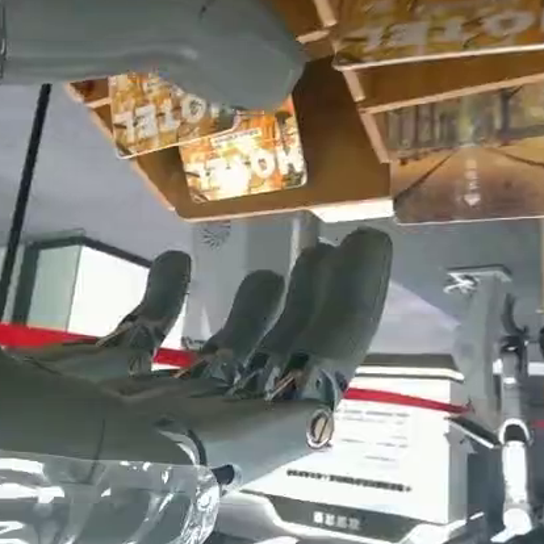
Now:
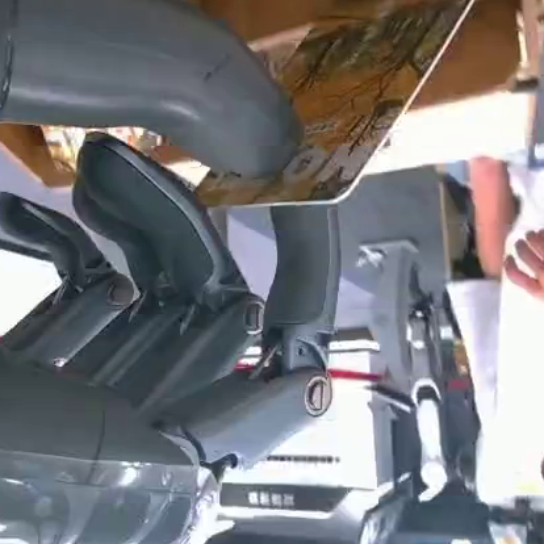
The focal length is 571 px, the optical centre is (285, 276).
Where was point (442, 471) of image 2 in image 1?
[525, 516]
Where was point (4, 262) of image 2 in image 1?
[104, 264]
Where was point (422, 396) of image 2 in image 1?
[510, 435]
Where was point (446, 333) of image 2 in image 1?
[536, 369]
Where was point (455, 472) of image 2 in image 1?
[540, 520]
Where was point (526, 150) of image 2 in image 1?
out of view
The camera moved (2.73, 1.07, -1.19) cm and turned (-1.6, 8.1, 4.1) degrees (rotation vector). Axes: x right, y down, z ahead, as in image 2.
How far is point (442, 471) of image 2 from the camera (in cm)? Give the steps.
Match in image 1: (525, 516)
Lens distortion: small
Corrected for the turn = (525, 516) rotated by (1.6, -8.1, -4.1) degrees = (448, 473)
Disparity in x = 448 - 442 = 6 px, too small to triangulate
Depth by eye ~ 205.4 cm
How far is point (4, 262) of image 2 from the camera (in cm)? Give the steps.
Match in image 1: (104, 264)
Lens distortion: small
Corrected for the turn = (104, 264) rotated by (1.6, -8.1, -4.1) degrees = (9, 264)
Disparity in x = 9 - 4 = 5 px, too small to triangulate
Depth by eye ~ 314.5 cm
